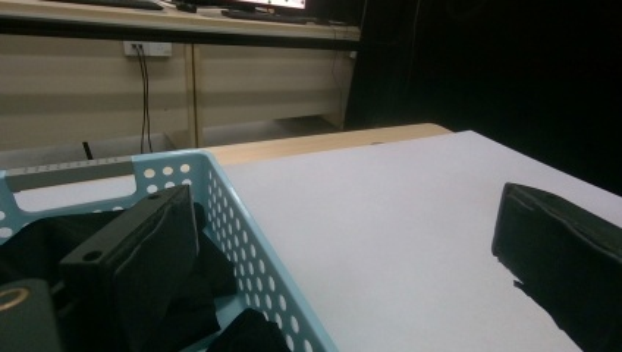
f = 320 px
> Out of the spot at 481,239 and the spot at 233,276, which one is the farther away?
the spot at 481,239
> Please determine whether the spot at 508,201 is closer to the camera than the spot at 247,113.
yes
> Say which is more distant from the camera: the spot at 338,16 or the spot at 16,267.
the spot at 338,16
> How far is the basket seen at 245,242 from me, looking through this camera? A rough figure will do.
220 millimetres
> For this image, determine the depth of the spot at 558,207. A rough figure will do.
73 millimetres
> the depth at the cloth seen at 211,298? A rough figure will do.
223 millimetres
